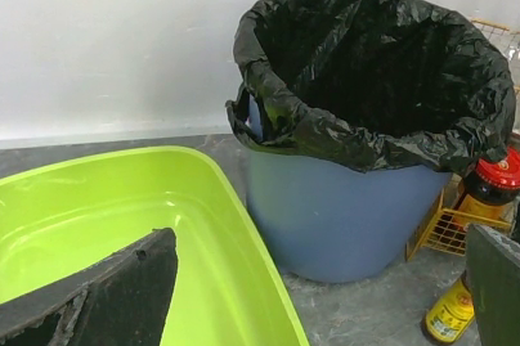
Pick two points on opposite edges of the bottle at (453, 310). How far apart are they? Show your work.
Physical span ≈ 4.1 cm
Opposite edges: (439, 298), (469, 324)
Span in pixels = √((469 - 439)² + (324 - 298)²) = 40 px
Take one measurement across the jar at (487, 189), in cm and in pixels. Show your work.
Physical span ≈ 8.7 cm
Opposite edges: (469, 213), (517, 152)
Span in pixels = √((517 - 469)² + (213 - 152)²) = 78 px
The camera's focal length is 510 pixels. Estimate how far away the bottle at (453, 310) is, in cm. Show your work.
Depth = focal length · physical span / span in pixels = 510 · 4.1 / 40 = 52.3 cm
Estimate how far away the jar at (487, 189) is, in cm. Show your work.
Depth = focal length · physical span / span in pixels = 510 · 8.7 / 78 = 56.9 cm
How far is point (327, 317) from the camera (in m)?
0.578
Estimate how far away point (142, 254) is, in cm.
12.4
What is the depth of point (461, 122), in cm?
41.1
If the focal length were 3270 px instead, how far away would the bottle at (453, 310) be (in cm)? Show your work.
Depth = focal length · physical span / span in pixels = 3270 · 4.1 / 40 = 335.2 cm
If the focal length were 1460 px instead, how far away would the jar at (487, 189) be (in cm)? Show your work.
Depth = focal length · physical span / span in pixels = 1460 · 8.7 / 78 = 162.8 cm
